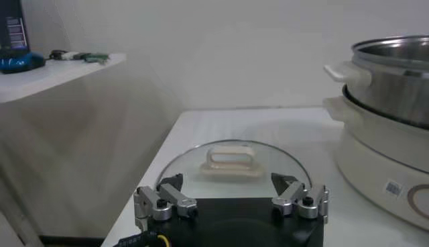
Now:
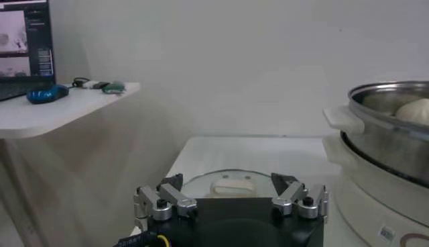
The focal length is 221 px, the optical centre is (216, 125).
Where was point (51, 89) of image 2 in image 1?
[24, 57]
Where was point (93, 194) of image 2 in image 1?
[84, 178]
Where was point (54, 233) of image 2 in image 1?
[46, 219]
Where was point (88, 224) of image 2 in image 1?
[81, 208]
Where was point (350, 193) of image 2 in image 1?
[353, 152]
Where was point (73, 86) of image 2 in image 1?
[50, 58]
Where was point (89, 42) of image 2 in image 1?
[66, 11]
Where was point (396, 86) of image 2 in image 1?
[400, 41]
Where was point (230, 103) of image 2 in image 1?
[222, 74]
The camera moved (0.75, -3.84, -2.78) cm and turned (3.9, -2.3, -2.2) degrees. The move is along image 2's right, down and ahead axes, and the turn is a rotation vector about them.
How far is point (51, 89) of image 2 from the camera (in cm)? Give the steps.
Match in image 1: (24, 57)
Lens distortion: small
Corrected for the turn = (24, 57) rotated by (-3.9, 2.3, 2.2) degrees = (45, 68)
Disparity in y = 68 - 89 = -21 px
Pixels from centre = 68 - 125 = -57 px
Depth = (focal length × move down - pixels from centre × move ahead) / disparity = (221 × (-3.84) - (-57) × (-2.78)) / (-21) = (-848.64 - 158.46) / (-21) = -1007.1 / (-21) = 48.0 cm
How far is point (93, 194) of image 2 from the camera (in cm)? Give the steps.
Match in image 1: (84, 178)
Lens distortion: small
Corrected for the turn = (84, 178) rotated by (-3.9, 2.3, 2.2) degrees = (91, 188)
Disparity in y = 188 - 194 = -6 px, too small to triangulate
Depth by eye ≈ 95.3 cm
